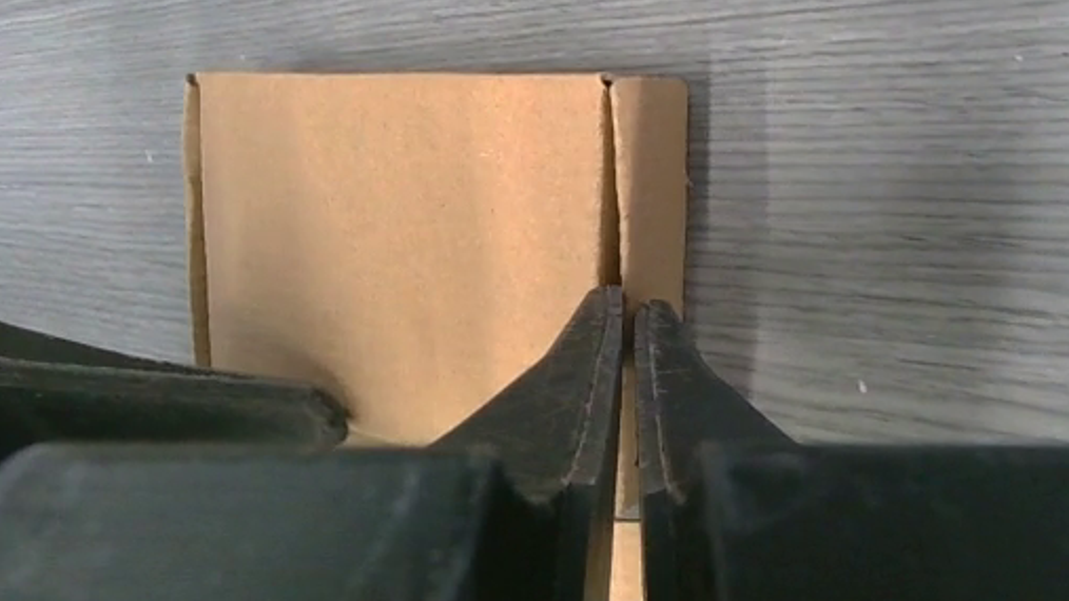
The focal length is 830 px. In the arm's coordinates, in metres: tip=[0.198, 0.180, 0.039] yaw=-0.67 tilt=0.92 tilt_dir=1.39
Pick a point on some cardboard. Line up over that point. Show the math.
Cardboard: pixel (401, 235)
Going straight down, the gripper lands at: (626, 313)
Offset right in the picture ≈ -0.052 m
Offset up in the picture ≈ 0.011 m
Picture right, in the arm's axes = (cos(yaw), sin(yaw)) = (cos(-0.67), sin(-0.67)) = (0.784, -0.621)
Picture up, in the arm's axes = (-sin(yaw), cos(yaw)) = (0.621, 0.784)
Move = offset right × picture right + offset up × picture up = -0.052 × (0.784, -0.621) + 0.011 × (0.621, 0.784) = (-0.034, 0.041) m
Target = tip + move = (0.198, 0.180) + (-0.034, 0.041) = (0.164, 0.221) m
Length of the move = √((-0.034)² + 0.041²) = 0.053 m
Lined up already (within 0.02 m)? 0.053 ≥ 0.02, so no
